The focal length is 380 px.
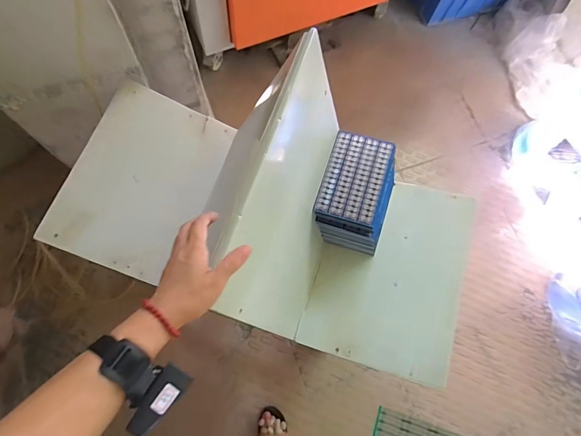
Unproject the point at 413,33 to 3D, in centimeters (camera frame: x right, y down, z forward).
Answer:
(53.1, -80.1, 166.2)

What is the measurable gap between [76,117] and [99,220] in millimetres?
359

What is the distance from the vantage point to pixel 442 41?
1.68 m

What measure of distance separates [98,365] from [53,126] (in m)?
0.92

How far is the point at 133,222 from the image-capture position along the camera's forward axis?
0.84 meters

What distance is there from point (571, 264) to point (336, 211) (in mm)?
1025

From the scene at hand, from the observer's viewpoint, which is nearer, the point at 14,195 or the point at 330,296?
the point at 330,296

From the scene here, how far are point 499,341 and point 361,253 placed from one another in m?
0.76

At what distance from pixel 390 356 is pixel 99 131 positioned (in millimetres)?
801

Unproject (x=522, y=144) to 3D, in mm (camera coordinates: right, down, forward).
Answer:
(905, -288, 1521)

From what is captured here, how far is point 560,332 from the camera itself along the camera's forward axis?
1277mm

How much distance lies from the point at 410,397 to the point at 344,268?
2.040ft

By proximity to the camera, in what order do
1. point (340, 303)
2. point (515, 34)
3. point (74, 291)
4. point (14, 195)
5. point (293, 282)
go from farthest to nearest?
point (515, 34) > point (14, 195) > point (74, 291) > point (340, 303) > point (293, 282)

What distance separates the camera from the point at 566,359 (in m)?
1.24

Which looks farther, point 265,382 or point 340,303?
point 265,382

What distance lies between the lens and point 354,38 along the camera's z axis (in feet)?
5.27

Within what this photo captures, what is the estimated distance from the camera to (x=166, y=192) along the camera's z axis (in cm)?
87.5

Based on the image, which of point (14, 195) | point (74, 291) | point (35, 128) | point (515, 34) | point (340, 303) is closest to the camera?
point (340, 303)

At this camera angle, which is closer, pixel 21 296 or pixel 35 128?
pixel 35 128

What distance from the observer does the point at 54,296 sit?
1285mm

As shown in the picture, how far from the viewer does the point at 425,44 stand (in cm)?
165.9

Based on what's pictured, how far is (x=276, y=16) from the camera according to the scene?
1.34m

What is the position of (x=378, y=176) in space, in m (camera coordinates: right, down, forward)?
(0.172, -0.081, 0.747)
